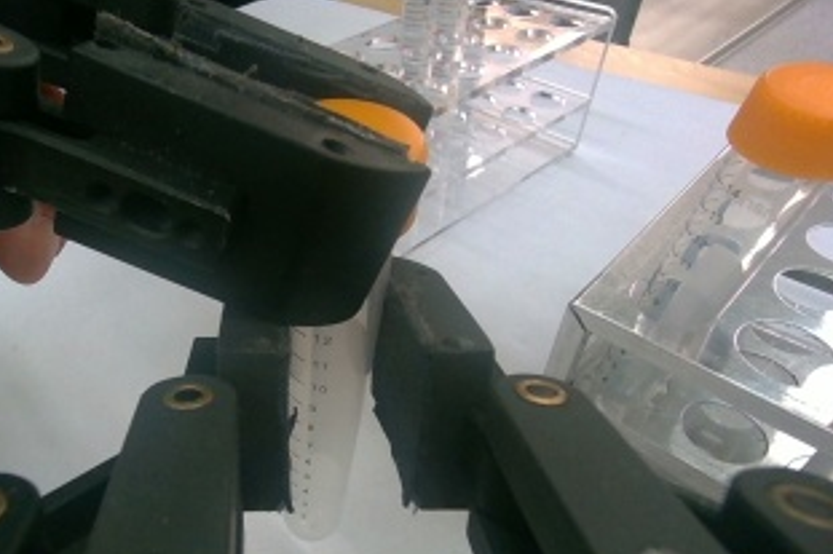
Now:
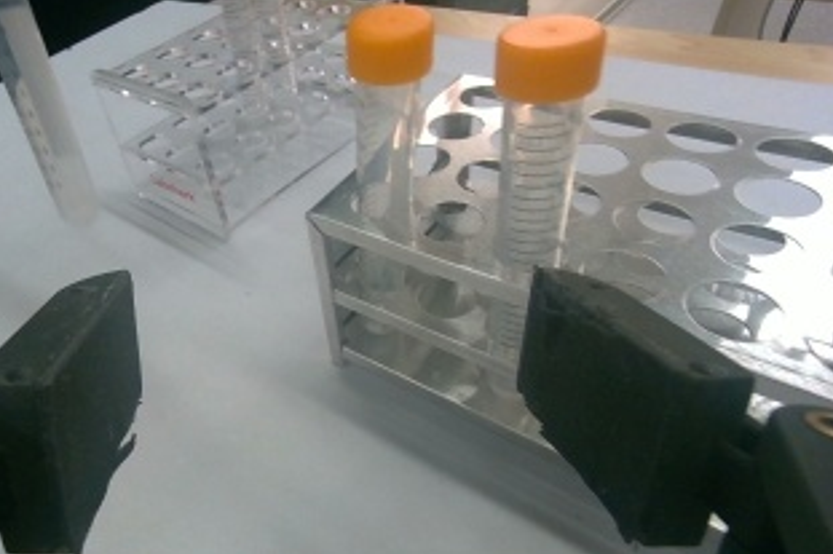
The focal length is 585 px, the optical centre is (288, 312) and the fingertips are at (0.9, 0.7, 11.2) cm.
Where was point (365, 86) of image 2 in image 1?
[755, 173]
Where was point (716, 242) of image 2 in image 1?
out of view
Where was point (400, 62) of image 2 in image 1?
out of view
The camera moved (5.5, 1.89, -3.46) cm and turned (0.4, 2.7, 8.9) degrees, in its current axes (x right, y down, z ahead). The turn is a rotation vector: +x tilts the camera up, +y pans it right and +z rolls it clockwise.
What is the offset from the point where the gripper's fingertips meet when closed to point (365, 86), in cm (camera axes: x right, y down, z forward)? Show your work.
In image 1: (755, 173)
Lens distortion: small
Corrected for the turn = (755, 173) rotated by (-0.4, -2.7, -8.9) degrees = (685, 116)
Shift in x = 685 - 365 = 320 px
Pixels from centre = 685 - 288 = 397 px
Depth = (focal length * move right - pixels from centre * move ahead) / shift = (585 * 5.5 - 397 * (-3.46)) / 320 = (3217.5 - (-1373.62)) / 320 = 4591.12 / 320 = 14.3 cm
Right of the camera = (x - centre x) * depth / focal length = (365 - 288) * 14.3 / 585 = 1.9 cm
Down from the camera = (y - centre y) * depth / focal length = (86 - 312) * 14.3 / 585 = -5.5 cm
Offset = (right, down, depth) - fingertips = (1.9, -5.5, 14.3) - (0.9, 0.7, 11.2) = (1.0, -6.2, 3.1) cm
If I closed now, would that point be between the fingertips? no
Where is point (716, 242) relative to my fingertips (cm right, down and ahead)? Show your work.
In image 1: out of view, so can't triangulate
Depth: about 14.3 cm
Right of the camera = (x - centre x) * depth / focal length = (716 - 288) * 14.3 / 585 = 10.5 cm
Down from the camera = (y - centre y) * depth / focal length = (242 - 312) * 14.3 / 585 = -1.7 cm
Offset = (right, down, depth) - fingertips = (10.5, -1.7, 14.3) - (0.9, 0.7, 11.2) = (9.6, -2.4, 3.1) cm
If I closed now, would that point be between the fingertips? no
